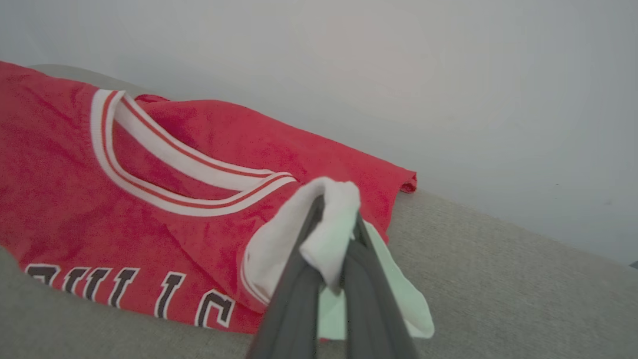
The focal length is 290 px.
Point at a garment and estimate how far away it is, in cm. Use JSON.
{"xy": [128, 216], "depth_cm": 25.6}
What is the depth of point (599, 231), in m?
0.400
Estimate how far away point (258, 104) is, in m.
0.431
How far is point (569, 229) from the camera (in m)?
0.413
